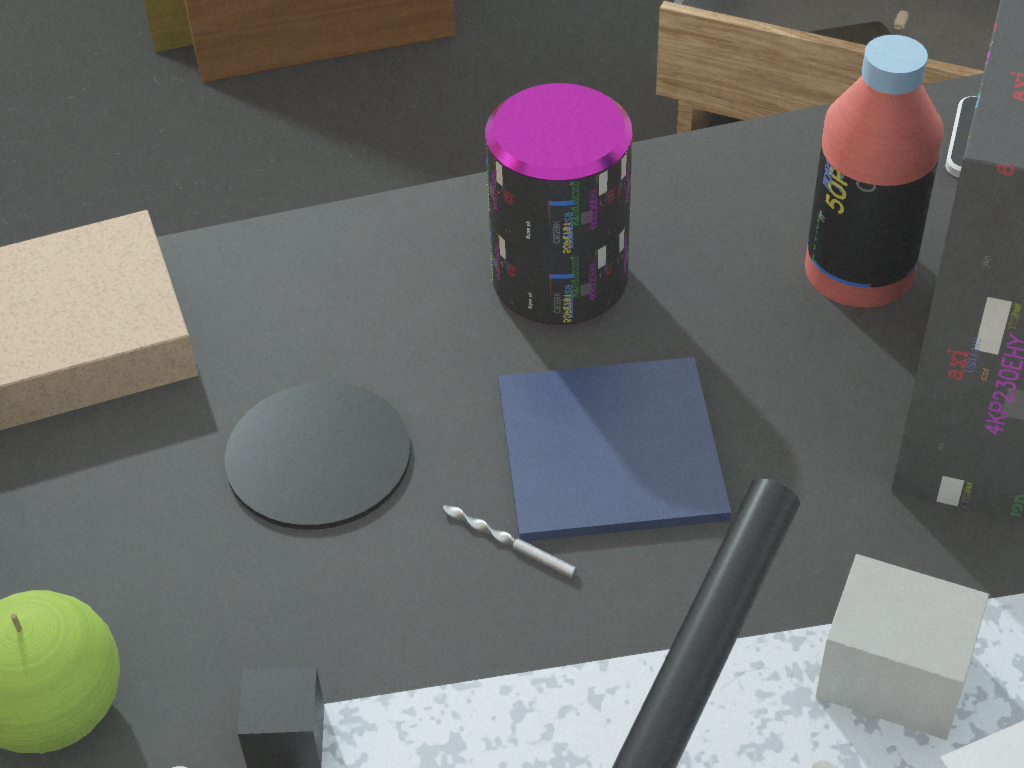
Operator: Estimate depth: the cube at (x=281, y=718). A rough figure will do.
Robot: 738 millimeters
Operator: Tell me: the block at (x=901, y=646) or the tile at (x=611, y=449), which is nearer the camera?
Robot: The block
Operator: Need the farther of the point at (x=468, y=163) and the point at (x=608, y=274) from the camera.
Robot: The point at (x=468, y=163)
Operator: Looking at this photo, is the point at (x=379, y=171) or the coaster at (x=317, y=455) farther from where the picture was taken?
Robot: The point at (x=379, y=171)
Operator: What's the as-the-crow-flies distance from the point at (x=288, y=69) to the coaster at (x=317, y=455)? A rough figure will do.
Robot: 1470 millimeters
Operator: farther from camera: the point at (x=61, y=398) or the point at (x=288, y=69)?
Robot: The point at (x=288, y=69)
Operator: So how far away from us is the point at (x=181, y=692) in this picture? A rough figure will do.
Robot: 785 millimeters
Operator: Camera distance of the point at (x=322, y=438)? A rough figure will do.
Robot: 878 millimeters
